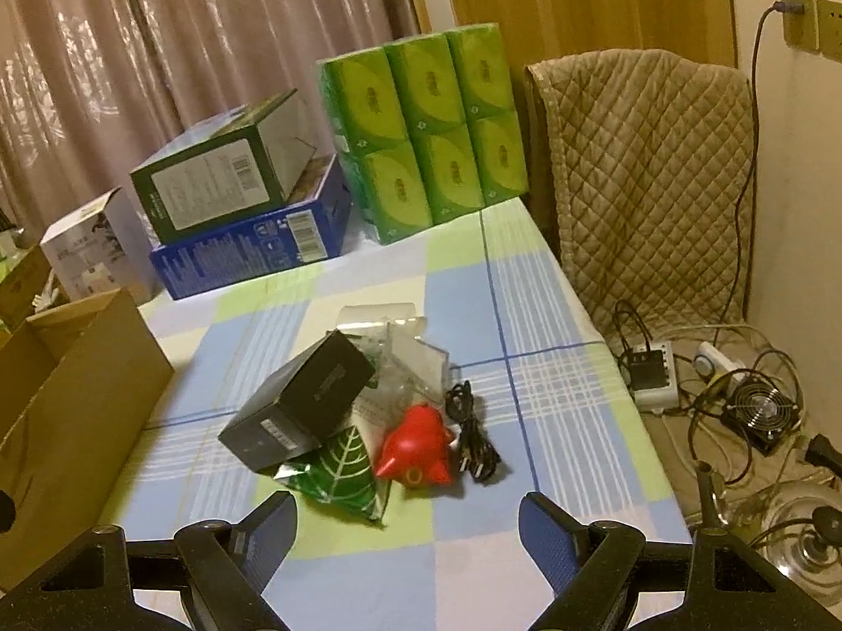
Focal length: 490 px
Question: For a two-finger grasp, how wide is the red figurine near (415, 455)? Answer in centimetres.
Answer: 4.5 centimetres

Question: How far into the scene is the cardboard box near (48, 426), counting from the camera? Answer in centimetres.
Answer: 35.0 centimetres

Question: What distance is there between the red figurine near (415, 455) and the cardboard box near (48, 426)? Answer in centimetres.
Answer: 32.6 centimetres

